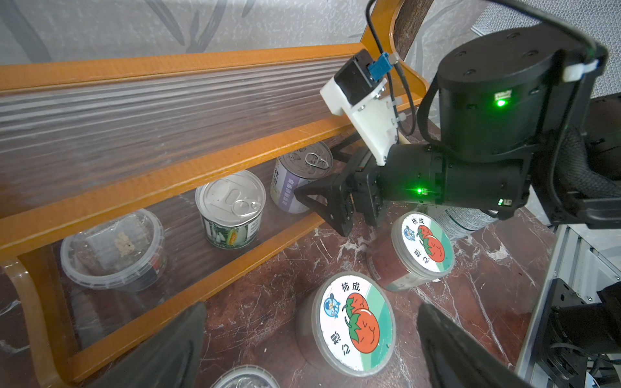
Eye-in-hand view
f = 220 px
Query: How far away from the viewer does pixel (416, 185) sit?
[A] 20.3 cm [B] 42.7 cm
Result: A
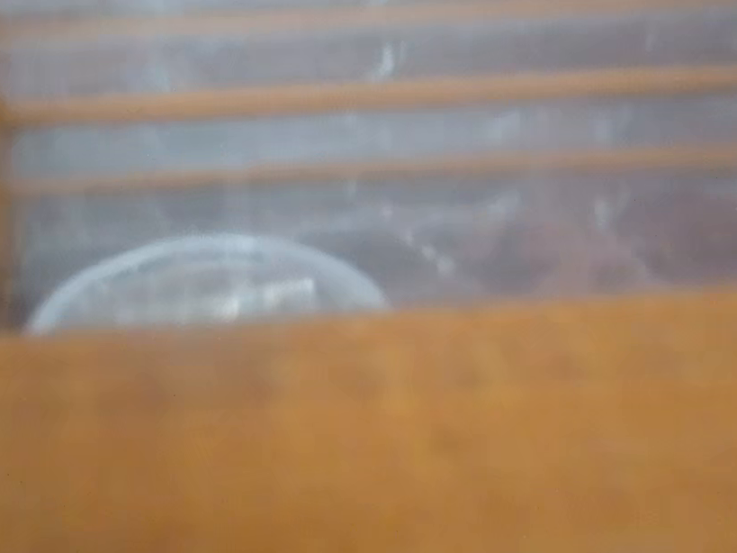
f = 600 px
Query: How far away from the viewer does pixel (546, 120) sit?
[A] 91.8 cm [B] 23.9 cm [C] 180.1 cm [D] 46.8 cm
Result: B
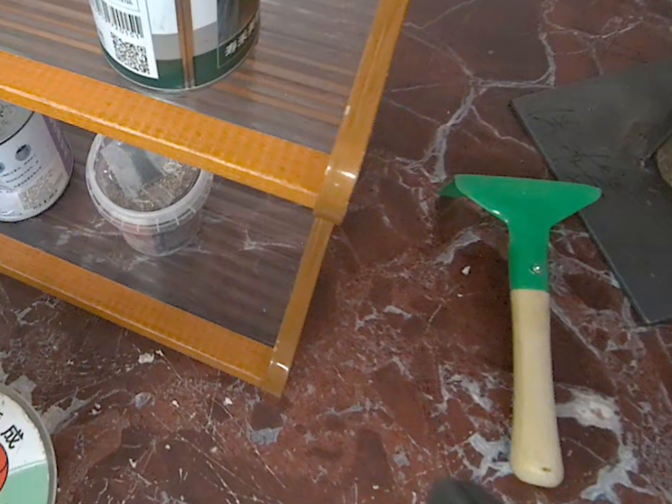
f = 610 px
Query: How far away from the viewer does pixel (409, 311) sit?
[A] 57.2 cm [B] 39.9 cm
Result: B
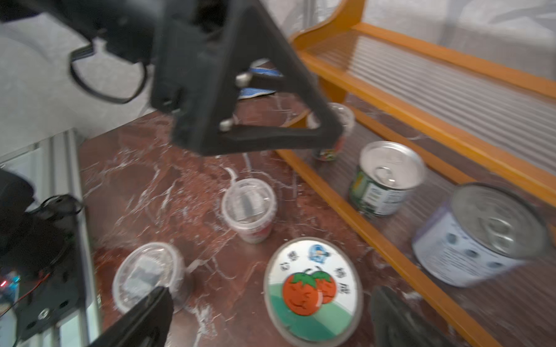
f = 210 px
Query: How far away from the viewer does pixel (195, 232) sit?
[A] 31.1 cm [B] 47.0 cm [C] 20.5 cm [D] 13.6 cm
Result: A
